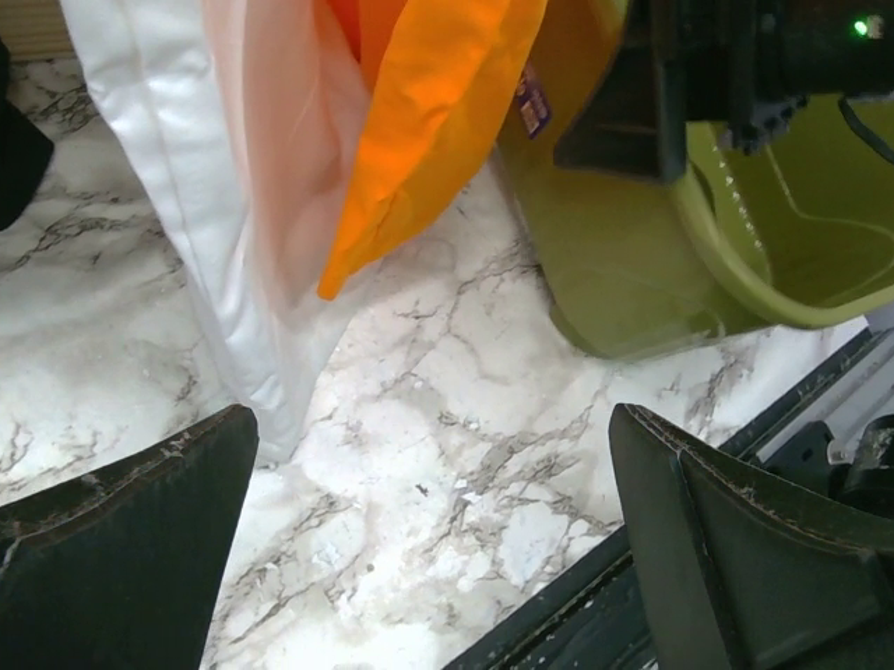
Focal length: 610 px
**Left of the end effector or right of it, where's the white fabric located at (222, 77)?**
left

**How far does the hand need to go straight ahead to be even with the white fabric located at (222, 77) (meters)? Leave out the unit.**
0.090

